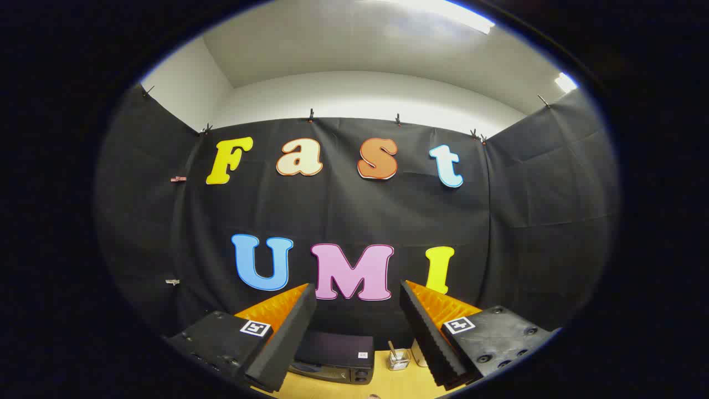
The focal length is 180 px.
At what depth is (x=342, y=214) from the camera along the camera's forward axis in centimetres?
78.2

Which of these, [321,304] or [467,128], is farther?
[467,128]

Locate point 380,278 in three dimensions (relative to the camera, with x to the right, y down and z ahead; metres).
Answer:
(0.089, 0.345, 0.705)

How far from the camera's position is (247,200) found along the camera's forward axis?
0.770 meters

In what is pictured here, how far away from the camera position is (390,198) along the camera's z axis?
82.3cm

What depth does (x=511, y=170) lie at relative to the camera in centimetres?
75.7

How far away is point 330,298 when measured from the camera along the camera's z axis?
2.206 feet

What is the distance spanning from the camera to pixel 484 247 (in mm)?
773

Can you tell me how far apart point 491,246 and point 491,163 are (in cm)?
59.5

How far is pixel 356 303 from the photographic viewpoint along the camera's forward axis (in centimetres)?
67.4

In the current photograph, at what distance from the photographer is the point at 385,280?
70.4 cm

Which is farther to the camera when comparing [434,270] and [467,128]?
[467,128]

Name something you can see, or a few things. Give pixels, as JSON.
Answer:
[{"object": "toaster oven", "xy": [335, 357]}, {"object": "small clear glass jar", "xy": [397, 359]}, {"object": "wooden worktop", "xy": [388, 382]}]

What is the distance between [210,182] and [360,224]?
0.897m

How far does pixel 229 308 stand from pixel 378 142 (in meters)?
1.303

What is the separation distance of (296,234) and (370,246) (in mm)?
327

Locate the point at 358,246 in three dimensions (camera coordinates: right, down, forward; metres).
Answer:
(-0.007, 0.193, 0.744)
